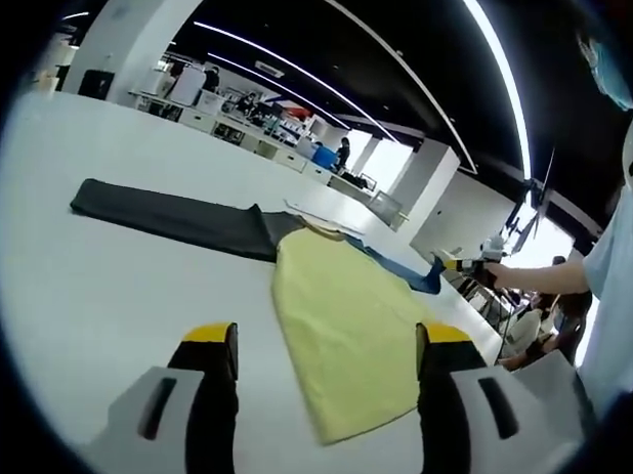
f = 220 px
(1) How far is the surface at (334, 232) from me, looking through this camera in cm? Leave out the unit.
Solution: 54.8
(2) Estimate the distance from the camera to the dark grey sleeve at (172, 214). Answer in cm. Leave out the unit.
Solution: 25.2
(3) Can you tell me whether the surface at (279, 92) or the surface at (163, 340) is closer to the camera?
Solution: surface at (163, 340)
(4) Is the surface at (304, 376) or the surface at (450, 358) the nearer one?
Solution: surface at (450, 358)
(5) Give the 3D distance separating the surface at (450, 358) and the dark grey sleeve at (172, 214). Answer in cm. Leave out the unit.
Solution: 32.7
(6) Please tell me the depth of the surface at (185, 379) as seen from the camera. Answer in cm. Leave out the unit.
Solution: 5.4
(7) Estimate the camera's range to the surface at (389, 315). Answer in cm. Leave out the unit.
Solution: 32.7
